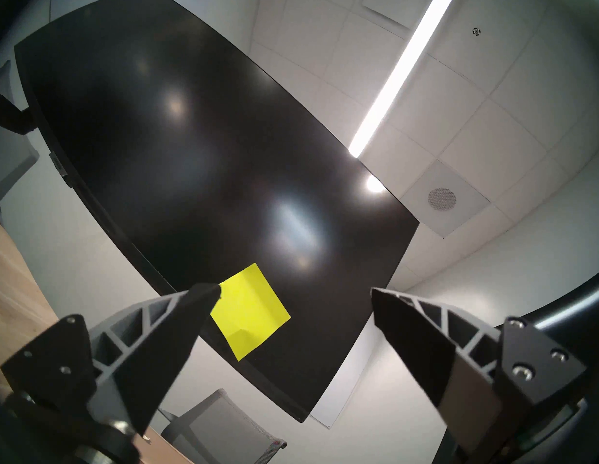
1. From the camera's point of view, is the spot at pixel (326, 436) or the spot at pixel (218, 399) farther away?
the spot at pixel (326, 436)
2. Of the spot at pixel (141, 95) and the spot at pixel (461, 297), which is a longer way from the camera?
the spot at pixel (461, 297)
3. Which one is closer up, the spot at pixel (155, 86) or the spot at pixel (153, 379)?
the spot at pixel (153, 379)
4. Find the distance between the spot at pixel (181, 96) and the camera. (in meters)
0.312 metres
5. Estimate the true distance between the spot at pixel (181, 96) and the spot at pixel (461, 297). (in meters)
2.298 metres
